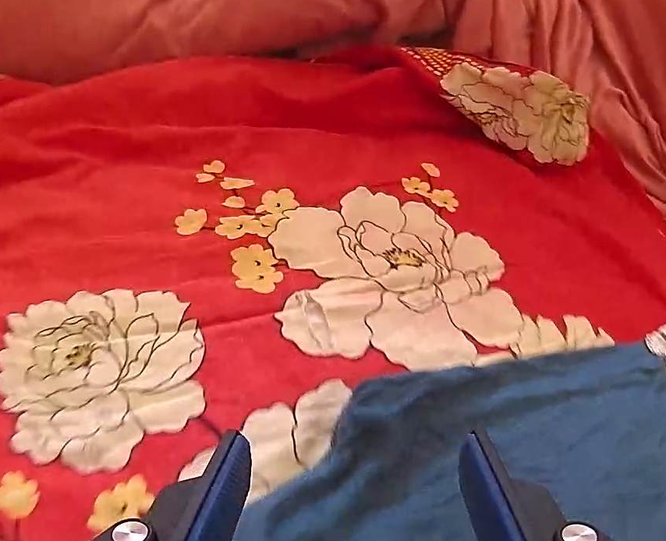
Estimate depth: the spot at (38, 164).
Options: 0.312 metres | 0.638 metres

0.312 metres

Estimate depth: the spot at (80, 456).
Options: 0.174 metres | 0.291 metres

0.174 metres

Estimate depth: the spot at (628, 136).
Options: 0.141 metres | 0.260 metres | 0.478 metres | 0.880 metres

0.478 metres

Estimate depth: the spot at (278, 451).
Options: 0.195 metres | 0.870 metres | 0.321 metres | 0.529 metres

0.195 metres

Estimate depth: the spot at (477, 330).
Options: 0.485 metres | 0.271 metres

0.271 metres

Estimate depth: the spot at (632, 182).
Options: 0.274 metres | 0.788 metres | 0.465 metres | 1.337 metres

0.465 metres

